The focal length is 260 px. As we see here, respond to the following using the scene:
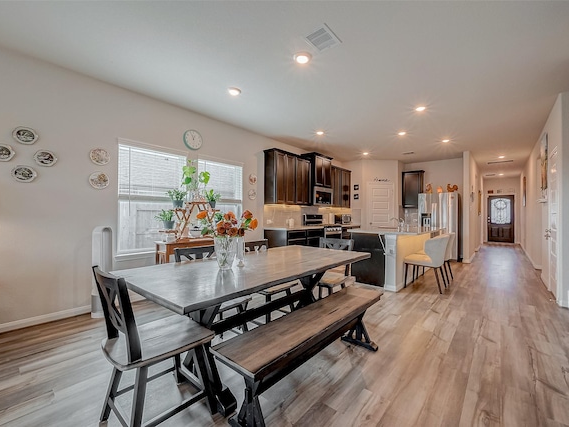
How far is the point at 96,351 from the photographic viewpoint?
2.36 meters

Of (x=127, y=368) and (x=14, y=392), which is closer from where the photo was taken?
(x=127, y=368)

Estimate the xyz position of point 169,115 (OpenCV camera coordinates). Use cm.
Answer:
(-169, -146, 391)

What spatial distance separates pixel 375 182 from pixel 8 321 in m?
7.56

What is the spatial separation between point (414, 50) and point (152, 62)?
2.68 meters

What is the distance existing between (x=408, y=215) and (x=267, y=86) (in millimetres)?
6499

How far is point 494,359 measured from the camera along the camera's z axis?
207cm

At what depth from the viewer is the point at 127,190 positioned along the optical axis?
11.7ft

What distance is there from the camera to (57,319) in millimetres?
3009

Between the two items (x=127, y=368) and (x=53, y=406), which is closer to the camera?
(x=127, y=368)

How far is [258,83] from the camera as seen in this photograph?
3186 millimetres

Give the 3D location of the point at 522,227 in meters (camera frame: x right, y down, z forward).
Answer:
(8.50, 0.49, 8.71)

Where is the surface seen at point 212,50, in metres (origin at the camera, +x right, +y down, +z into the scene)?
(-0.69, -1.60, 2.56)

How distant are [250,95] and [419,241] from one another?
3.93 metres

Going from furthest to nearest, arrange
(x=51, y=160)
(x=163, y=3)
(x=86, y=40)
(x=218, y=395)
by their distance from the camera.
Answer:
(x=51, y=160) > (x=86, y=40) > (x=163, y=3) > (x=218, y=395)

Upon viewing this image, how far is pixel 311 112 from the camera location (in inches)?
160

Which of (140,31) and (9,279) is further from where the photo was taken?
(9,279)

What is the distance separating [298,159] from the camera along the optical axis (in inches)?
230

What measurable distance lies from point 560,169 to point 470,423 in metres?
3.54

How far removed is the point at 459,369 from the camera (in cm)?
195

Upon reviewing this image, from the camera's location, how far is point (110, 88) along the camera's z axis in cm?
338

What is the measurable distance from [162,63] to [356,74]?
6.98 ft

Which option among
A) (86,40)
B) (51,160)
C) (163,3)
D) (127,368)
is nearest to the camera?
(127,368)
